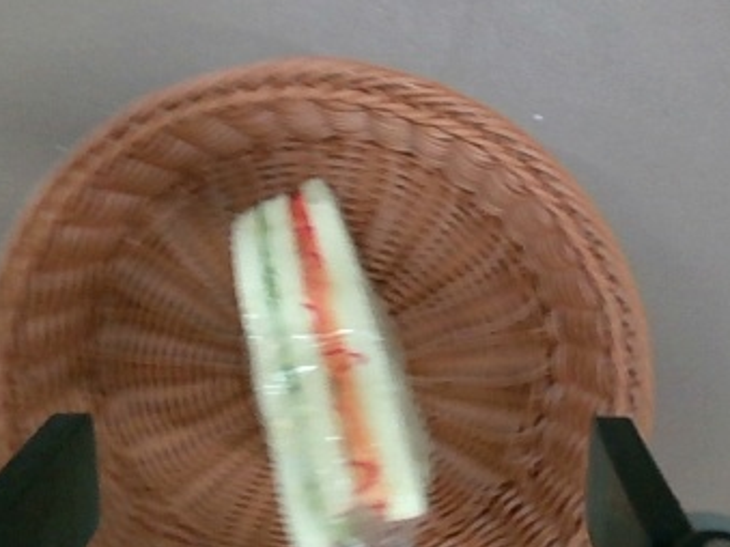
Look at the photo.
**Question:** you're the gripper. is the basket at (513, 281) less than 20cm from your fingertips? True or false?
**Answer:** False

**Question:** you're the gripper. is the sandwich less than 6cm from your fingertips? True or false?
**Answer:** False

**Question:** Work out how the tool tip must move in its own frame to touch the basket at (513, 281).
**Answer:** Right 6.2cm, down 4.3cm and forward 22.9cm

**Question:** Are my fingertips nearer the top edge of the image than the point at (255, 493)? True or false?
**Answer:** True

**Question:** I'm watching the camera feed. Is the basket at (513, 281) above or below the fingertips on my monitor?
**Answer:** Above

